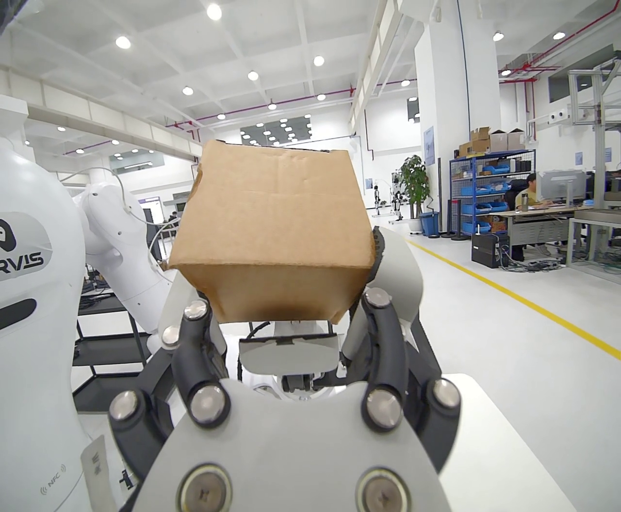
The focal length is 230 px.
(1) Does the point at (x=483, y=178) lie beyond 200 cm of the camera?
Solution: yes
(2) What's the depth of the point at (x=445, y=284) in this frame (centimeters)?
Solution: approximately 274.1 cm
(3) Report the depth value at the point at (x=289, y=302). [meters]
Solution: approximately 0.110 m
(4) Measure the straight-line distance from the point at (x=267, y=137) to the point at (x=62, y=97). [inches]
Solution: approximately 183.8 in
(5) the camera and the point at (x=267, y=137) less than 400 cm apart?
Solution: no
